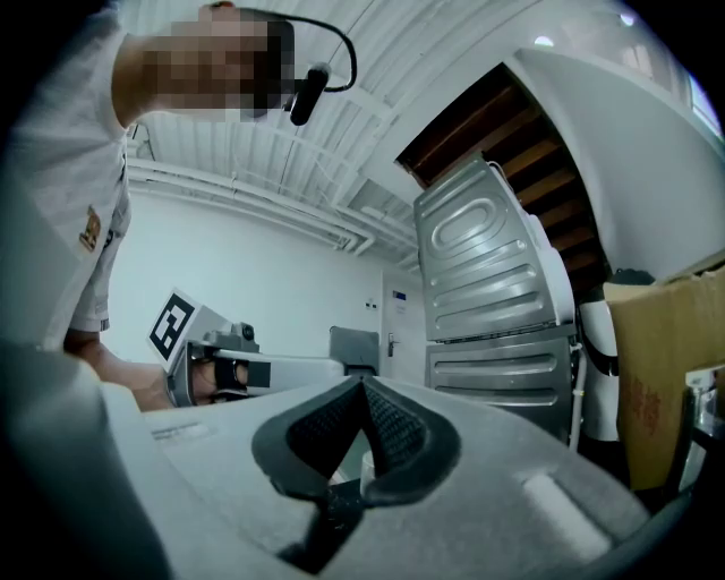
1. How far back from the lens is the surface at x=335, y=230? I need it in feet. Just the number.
7
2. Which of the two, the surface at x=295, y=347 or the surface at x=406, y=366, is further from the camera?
surface at x=406, y=366
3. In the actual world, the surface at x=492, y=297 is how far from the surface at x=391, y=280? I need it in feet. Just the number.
7
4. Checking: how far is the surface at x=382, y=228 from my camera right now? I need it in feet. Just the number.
7
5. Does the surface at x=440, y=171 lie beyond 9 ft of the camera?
No
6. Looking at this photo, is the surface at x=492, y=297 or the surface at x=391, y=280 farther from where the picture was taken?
surface at x=391, y=280
